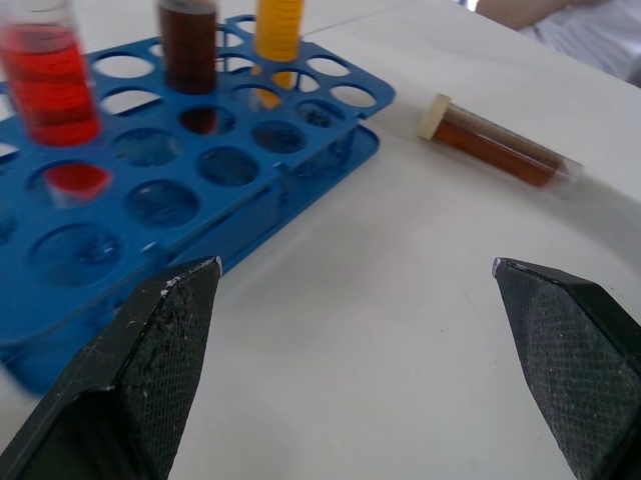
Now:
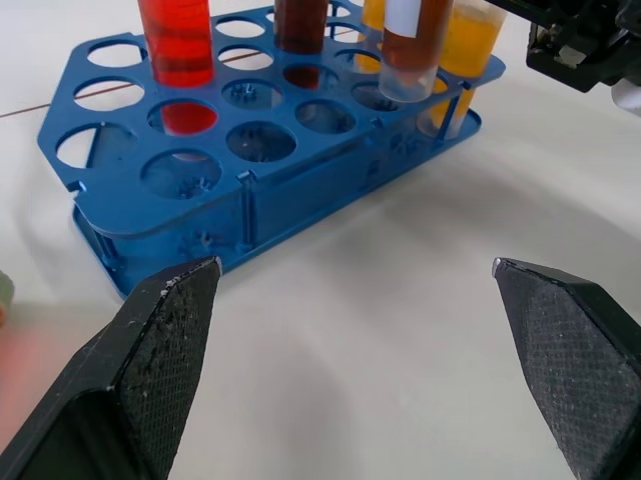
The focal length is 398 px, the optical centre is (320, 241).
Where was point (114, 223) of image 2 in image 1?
[2, 330]
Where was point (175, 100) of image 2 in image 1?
[58, 162]
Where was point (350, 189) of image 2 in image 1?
[261, 230]
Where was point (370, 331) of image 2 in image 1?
[297, 378]
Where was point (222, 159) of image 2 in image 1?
[122, 231]
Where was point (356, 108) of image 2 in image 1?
[258, 153]
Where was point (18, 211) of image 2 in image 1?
out of view
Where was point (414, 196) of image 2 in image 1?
[324, 227]
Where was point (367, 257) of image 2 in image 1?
[286, 299]
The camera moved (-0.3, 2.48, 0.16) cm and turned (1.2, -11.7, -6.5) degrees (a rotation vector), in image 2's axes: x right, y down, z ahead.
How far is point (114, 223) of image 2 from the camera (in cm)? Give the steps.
In image 1: (2, 330)
Lens distortion: small
With the camera's turn undone = (2, 330) rotated by (-1.2, 11.7, 6.5) degrees = (110, 299)
Disparity in y = 299 - 223 = 76 px
Pixels from centre = 299 - 241 = 58 px
Depth = (focal length * move down - pixels from centre * move ahead) / disparity = (398 * 2.48 - 58 * 0.16) / 76 = (987.04 - 9.28) / 76 = 977.76 / 76 = 12.9 cm
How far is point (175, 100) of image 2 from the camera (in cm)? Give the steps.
In image 1: (58, 162)
Lens distortion: small
With the camera's turn undone = (58, 162) rotated by (-1.2, 11.7, 6.5) degrees = (171, 156)
Disparity in y = 156 - 100 = 56 px
Pixels from centre = 156 - 241 = -85 px
Depth = (focal length * move down - pixels from centre * move ahead) / disparity = (398 * 2.48 - (-85) * 0.16) / 56 = (987.04 - (-13.6)) / 56 = 1000.64 / 56 = 17.9 cm
